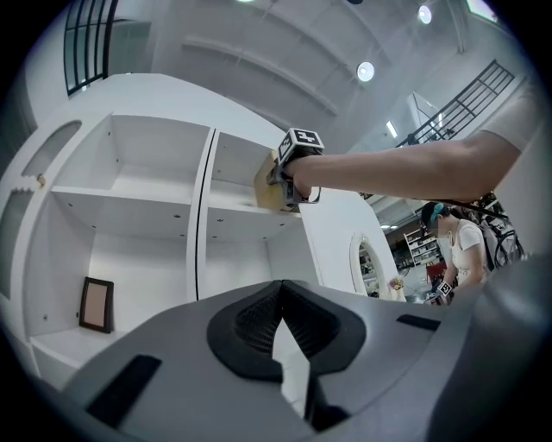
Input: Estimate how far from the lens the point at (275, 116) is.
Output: Approximately 358.3 centimeters.
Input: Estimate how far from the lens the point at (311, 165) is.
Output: Approximately 22.6 centimeters.
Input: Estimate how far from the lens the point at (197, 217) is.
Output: Approximately 23.1 centimeters.
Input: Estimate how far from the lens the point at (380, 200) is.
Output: Approximately 242.6 centimeters.
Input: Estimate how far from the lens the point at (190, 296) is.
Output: Approximately 16.8 centimeters.
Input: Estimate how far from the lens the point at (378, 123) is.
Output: Approximately 335.8 centimeters.
